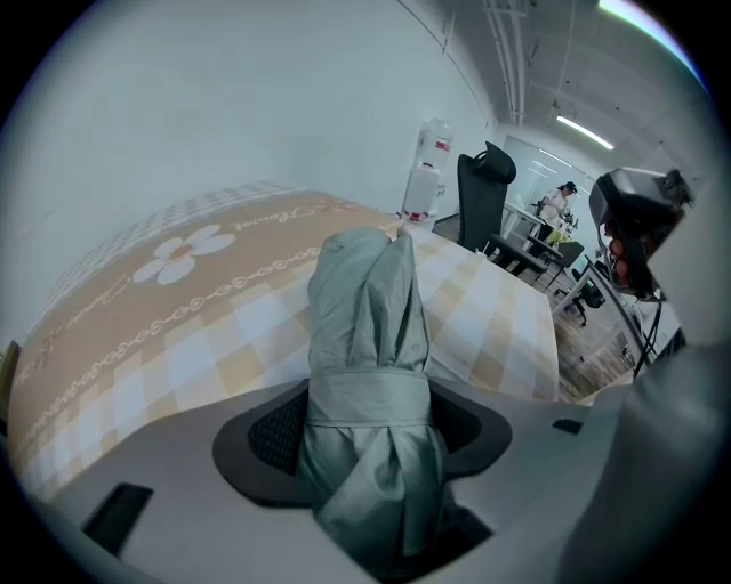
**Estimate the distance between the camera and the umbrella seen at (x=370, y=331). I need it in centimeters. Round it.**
10 cm

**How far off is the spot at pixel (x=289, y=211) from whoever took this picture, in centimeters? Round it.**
33 cm

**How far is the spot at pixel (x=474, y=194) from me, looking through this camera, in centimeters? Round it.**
70 cm

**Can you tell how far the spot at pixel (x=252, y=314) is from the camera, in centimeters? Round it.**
14 cm

